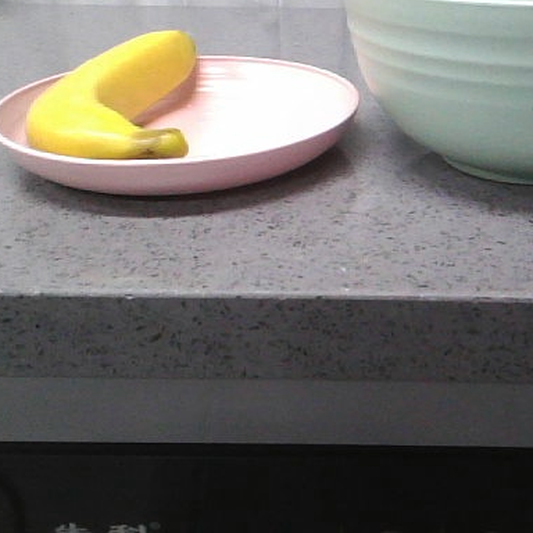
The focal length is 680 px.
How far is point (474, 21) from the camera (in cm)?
26.5
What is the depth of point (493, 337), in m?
0.257
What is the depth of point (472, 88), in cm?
28.0
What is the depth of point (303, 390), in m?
0.293
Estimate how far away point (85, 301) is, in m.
0.256
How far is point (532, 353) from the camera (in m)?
0.260
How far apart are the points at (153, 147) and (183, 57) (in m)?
0.160
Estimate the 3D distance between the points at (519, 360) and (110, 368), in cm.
15.9
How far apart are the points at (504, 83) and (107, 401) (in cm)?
21.6
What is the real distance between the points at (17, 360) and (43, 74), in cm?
70.6
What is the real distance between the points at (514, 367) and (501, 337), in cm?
1.5
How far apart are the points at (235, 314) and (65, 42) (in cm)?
74.2
